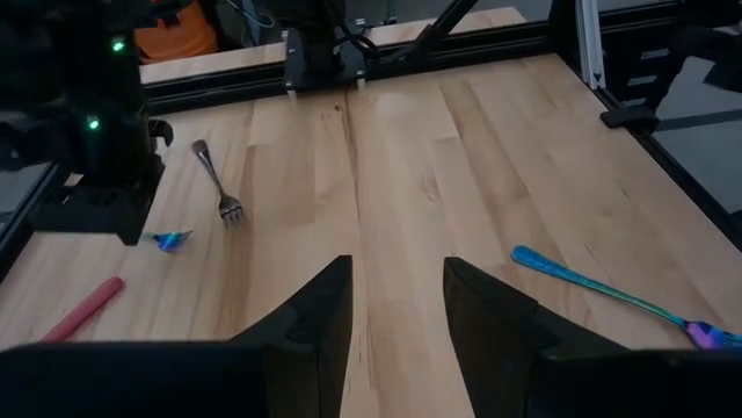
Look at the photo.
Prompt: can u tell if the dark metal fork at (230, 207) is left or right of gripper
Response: left

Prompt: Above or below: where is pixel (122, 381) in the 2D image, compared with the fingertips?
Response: below

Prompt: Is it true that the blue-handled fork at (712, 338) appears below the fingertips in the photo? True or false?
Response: true

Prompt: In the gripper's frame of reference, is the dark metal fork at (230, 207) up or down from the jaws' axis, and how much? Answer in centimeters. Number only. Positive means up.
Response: -8.5

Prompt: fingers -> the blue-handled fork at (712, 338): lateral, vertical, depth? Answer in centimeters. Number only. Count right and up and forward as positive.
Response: 24.4, -12.8, 13.4

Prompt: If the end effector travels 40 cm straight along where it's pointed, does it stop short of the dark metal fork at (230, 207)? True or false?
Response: false

